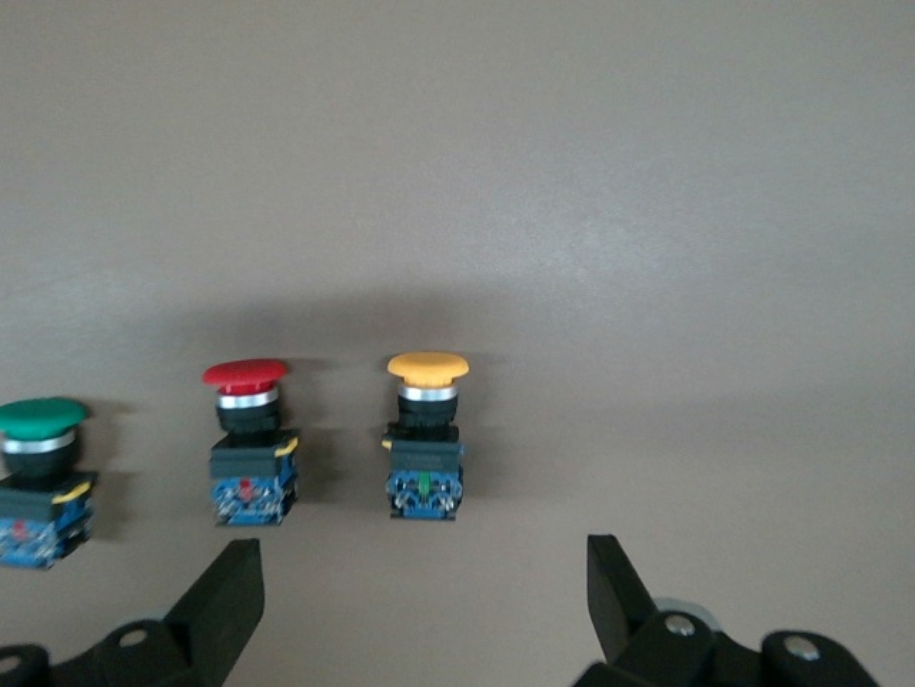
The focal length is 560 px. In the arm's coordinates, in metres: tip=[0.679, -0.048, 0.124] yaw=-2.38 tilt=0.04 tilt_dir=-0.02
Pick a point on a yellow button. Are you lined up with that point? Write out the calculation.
Yellow button: pixel (425, 428)
Going straight down, the gripper lands at: (442, 451)
Error right in the image ~ -0.008 m
Error up in the image ~ 0.010 m
Image right, in the arm's axes = (cos(yaw), sin(yaw)) = (cos(-2.38), sin(-2.38)) = (-0.724, -0.690)
Image up, in the arm's axes = (-sin(yaw), cos(yaw)) = (0.690, -0.724)
Move = error right * image right + error up * image up = -0.008 * (-0.724, -0.690) + 0.010 * (0.690, -0.724) = (0.013, -0.002) m
New position = tip + move = (0.679, -0.048) + (0.013, -0.002) = (0.692, -0.050) m
Distance to move = sqrt(0.013**2 + (-0.002)**2) = 0.013 m
Lined up (within 0.02 m)? 0.013 < 0.02, so yes
